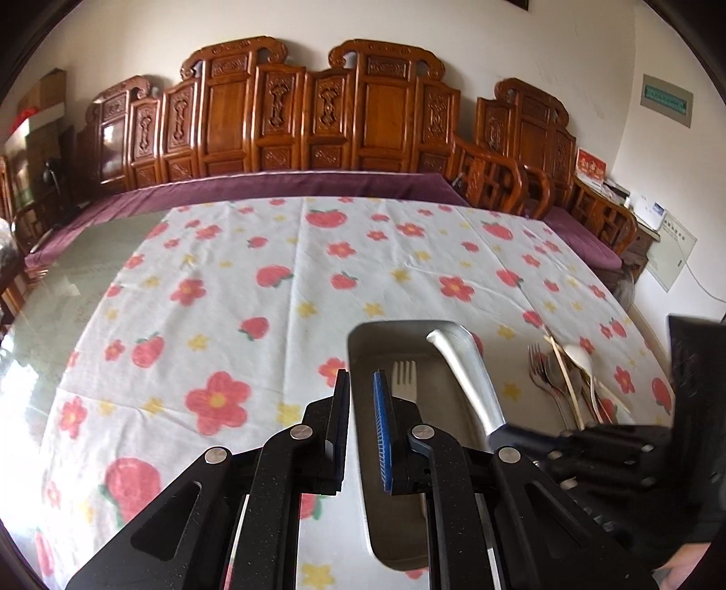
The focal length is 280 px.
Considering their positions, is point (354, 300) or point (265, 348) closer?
point (265, 348)

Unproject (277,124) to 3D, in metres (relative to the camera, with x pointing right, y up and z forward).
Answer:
(-0.370, 0.799, 0.975)

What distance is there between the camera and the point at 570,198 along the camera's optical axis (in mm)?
1204

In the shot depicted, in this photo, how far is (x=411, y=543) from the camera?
16.1 centimetres

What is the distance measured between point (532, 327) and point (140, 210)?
49.09 inches

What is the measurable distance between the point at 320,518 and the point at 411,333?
190 mm

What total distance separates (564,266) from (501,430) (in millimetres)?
540

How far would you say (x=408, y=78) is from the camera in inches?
36.02

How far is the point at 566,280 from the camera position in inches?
18.25

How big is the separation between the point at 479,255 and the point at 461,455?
0.470 meters

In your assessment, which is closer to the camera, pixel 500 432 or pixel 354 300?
pixel 500 432

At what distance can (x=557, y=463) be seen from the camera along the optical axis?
109 millimetres

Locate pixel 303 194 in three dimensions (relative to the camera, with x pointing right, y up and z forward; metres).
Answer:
(-0.199, 0.389, 0.877)

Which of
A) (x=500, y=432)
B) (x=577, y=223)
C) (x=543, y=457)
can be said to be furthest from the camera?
(x=577, y=223)

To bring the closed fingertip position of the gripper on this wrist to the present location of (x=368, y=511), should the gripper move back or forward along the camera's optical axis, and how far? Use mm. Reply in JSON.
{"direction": "forward", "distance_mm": 49}

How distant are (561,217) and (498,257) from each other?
0.993 m

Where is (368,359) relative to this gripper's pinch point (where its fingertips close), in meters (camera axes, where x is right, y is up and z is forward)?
(0.006, -0.015, 0.145)

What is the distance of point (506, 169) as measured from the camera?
762 millimetres

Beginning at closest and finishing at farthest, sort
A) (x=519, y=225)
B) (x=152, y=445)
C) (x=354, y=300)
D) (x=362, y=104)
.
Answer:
(x=152, y=445) < (x=354, y=300) < (x=519, y=225) < (x=362, y=104)

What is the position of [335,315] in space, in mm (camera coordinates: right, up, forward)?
(-33, -8, 336)

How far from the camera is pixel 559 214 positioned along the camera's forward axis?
108.9 cm

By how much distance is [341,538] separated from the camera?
163mm

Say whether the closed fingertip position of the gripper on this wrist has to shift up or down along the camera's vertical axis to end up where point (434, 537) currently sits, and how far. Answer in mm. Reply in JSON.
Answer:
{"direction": "down", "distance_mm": 18}

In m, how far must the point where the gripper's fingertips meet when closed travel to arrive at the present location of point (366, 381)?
0.138

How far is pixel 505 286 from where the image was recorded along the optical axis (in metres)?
0.419

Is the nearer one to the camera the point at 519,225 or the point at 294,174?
the point at 519,225

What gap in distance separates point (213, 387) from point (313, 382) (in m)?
0.104
